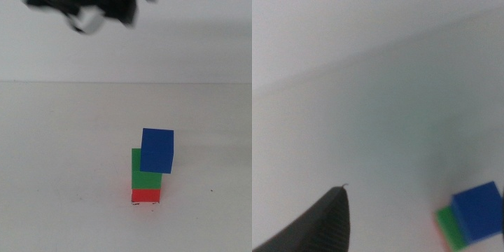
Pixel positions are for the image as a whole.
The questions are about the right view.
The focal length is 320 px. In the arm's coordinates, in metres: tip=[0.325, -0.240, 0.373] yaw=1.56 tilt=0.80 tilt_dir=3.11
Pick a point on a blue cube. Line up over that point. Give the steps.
Blue cube: pixel (478, 211)
Spot straight below the gripper: (420, 251)
Gap right in the picture ≈ 0.061 m
Gap up in the picture ≈ 0.031 m
Picture right, in the arm's axes = (cos(yaw), sin(yaw)) = (cos(1.56), sin(1.56)) = (0.011, 1.000)
Picture up, in the arm's axes = (-sin(yaw), cos(yaw)) = (-1.000, 0.011)
Move = gap right × picture right + gap up × picture up = 0.061 × (0.011, 1.000) + 0.031 × (-1.000, 0.011) = (-0.030, 0.061) m
Goal = tip + move = (0.325, -0.240) + (-0.030, 0.061) = (0.295, -0.179) m
Length of the move = √((-0.030)² + 0.061²) = 0.068 m
Already lined up (within 0.02 m)? 0.068 ≥ 0.02, so no
